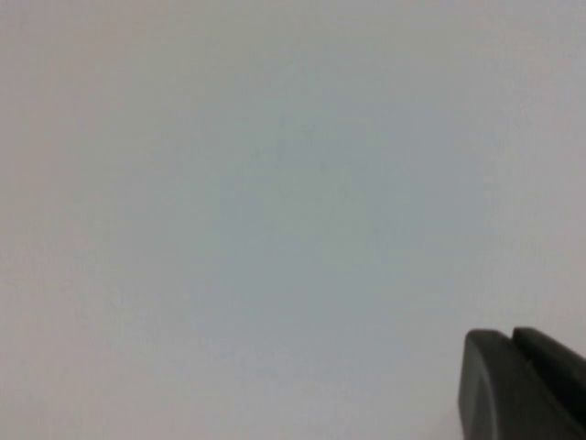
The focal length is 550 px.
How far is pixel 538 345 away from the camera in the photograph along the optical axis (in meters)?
0.101

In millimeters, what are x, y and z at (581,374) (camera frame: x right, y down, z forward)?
(47, 24, 89)

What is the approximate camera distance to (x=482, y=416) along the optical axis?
3.78 inches

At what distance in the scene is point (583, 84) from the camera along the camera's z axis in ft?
1.040

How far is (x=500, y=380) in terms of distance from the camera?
88 mm

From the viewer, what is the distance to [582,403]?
0.274 feet

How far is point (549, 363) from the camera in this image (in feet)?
0.308

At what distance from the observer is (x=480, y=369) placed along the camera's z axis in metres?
0.099

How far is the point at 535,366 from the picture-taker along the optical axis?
0.093 m

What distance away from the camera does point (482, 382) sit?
3.78 inches
